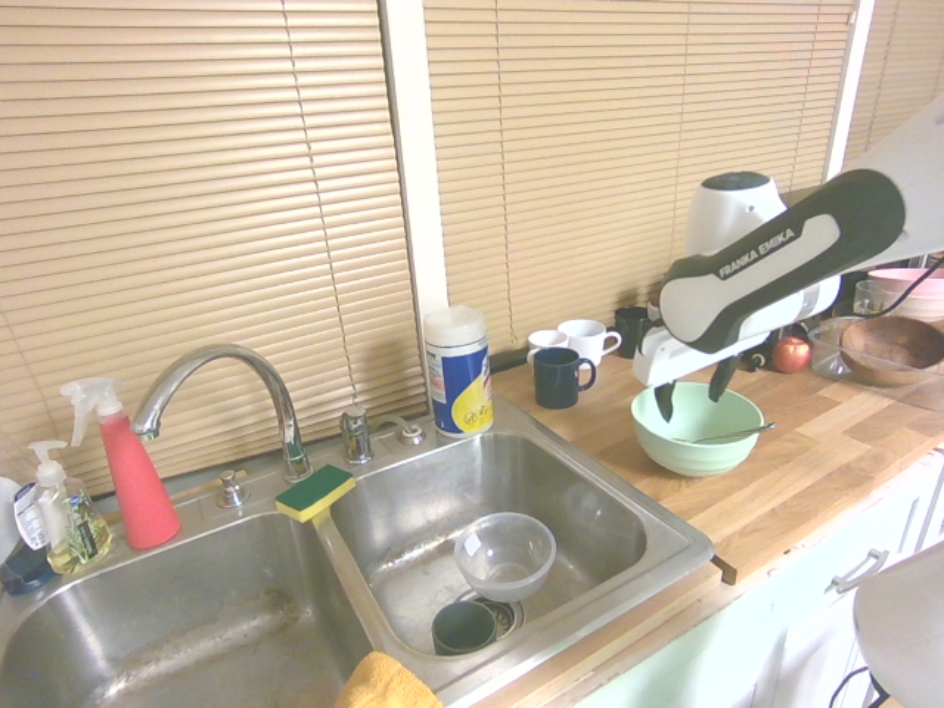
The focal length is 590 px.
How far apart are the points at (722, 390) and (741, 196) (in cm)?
32.0
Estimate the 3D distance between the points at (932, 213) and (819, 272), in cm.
7.9
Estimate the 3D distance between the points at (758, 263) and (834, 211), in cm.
7.3
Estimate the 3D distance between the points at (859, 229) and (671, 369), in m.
0.338
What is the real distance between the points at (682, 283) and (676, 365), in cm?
19.1
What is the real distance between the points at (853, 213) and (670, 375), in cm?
35.0
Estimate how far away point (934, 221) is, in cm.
39.3
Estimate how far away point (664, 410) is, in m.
0.812
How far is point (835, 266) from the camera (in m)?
0.441
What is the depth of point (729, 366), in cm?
80.0
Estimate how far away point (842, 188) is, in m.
0.426
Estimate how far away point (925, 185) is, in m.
0.390
